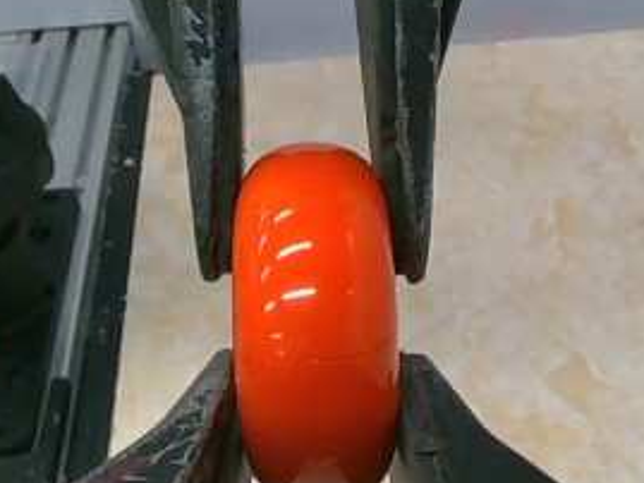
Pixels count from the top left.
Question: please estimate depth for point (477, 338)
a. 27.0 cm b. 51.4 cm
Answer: b

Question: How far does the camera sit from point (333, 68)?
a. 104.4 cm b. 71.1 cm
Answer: b

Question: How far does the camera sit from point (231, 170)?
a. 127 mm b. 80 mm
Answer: a

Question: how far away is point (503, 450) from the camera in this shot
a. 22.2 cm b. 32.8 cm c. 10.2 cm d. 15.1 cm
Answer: c

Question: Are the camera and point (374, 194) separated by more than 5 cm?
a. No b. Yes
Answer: b

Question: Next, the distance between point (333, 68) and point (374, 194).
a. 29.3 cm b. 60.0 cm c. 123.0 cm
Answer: b

